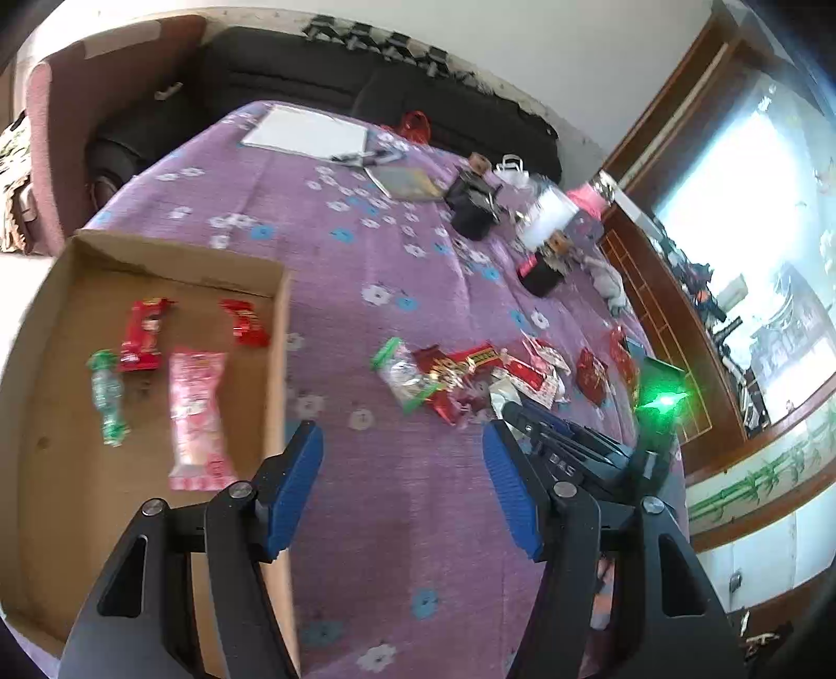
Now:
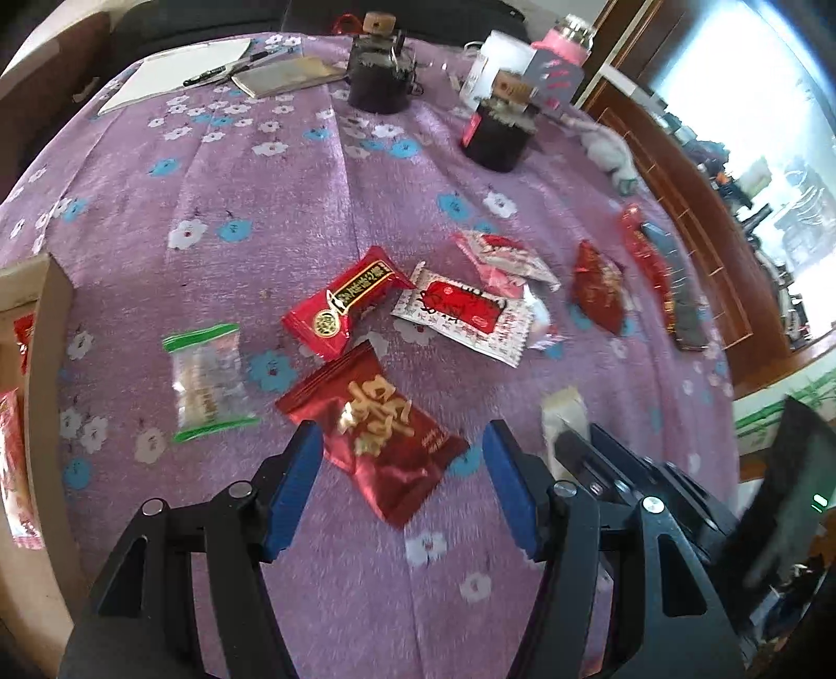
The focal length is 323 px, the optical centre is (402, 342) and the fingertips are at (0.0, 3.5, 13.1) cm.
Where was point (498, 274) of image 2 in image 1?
[541, 362]
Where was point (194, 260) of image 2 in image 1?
[385, 315]
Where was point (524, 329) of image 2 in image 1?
[554, 391]
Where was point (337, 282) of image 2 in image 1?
[468, 351]
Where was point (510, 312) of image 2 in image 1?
[547, 381]
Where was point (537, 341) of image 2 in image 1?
[558, 399]
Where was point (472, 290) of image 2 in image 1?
[530, 367]
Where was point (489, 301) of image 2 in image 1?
[538, 374]
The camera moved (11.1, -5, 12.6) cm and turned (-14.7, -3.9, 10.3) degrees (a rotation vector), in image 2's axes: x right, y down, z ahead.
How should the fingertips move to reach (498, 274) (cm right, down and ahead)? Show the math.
Match in image 1: (541, 362)
Lens distortion: too large to triangulate
Estimated depth ≈ 18.5 cm
Right of the camera ≈ 5.8 cm
Down from the camera ≈ -4.1 cm
From the fingertips = (right, down, depth) − fingertips = (5.8, -4.1, 18.5) − (0.0, 3.5, 13.1) = (5.8, -7.6, 5.4) cm
Between the fingers? no
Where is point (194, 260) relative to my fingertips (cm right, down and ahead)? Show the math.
Match in image 1: (385, 315)
Lens distortion: too large to triangulate
Estimated depth ≈ 15.1 cm
Right of the camera ≈ -11.8 cm
Down from the camera ≈ -4.6 cm
From the fingertips = (right, down, depth) − fingertips = (-11.8, -4.6, 15.1) − (0.0, 3.5, 13.1) = (-11.8, -8.1, 2.0) cm
Between the fingers? no
